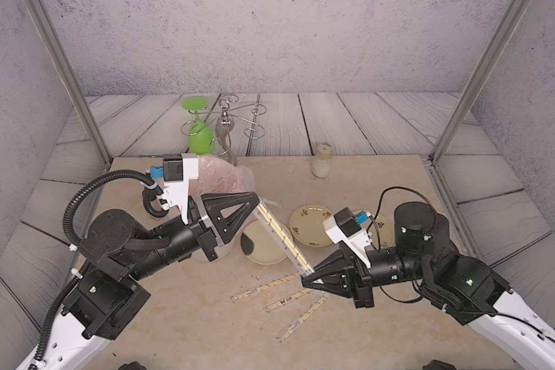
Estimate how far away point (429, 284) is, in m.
0.489
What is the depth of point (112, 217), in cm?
41.9
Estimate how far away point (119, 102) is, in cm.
109.9
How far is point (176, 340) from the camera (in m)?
0.844
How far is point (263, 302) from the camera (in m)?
0.902
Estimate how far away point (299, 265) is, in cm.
55.7
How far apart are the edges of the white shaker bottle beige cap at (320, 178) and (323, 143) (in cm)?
13.1
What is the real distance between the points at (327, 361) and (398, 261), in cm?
41.4
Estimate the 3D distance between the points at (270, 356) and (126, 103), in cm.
84.2
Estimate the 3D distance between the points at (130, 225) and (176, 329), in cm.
54.4
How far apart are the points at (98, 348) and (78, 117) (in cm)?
85.3
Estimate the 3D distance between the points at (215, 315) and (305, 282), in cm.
40.5
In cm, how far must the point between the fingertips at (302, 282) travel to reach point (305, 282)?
0.7
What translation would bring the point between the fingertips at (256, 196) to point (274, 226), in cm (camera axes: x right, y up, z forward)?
2.7, -4.5, 1.6
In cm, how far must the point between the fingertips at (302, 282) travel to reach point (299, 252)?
5.8
